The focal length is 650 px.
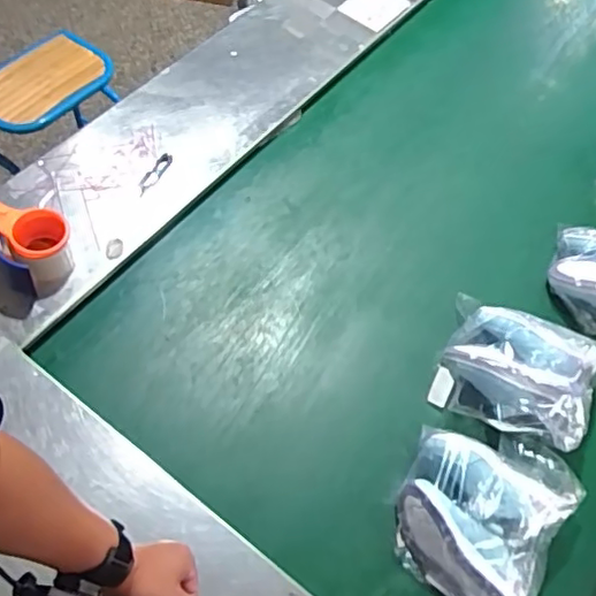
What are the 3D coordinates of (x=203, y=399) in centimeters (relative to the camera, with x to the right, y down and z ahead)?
(-13.5, 14.5, 92.1)

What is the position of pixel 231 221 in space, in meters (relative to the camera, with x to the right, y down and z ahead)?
(-0.108, -0.125, 1.049)

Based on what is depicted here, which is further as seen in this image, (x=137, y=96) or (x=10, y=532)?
(x=137, y=96)

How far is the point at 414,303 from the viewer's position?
3.276 feet

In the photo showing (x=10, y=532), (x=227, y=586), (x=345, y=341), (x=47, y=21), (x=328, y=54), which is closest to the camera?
(x=10, y=532)

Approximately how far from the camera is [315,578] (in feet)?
2.716

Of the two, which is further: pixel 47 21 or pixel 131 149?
pixel 47 21

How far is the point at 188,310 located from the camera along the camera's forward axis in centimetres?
96.9

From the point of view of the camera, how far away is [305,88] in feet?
3.923

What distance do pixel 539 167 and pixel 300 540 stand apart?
0.803 m

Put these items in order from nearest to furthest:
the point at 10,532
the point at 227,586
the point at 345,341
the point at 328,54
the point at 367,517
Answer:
the point at 10,532
the point at 227,586
the point at 367,517
the point at 345,341
the point at 328,54

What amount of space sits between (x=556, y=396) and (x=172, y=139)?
0.721 metres

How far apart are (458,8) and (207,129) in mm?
683

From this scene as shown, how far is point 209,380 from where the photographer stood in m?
0.925

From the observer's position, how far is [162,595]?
26.40 inches

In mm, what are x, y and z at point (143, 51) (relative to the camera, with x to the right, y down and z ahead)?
(-544, -868, 2236)

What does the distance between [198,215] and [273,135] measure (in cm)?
22.1

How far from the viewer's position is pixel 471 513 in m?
0.791

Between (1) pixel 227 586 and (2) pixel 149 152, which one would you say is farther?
(2) pixel 149 152

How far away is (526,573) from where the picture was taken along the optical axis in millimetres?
749

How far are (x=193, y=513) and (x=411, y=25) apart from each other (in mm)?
1067

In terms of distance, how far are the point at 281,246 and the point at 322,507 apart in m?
0.402

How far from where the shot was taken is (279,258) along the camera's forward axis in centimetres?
102.1
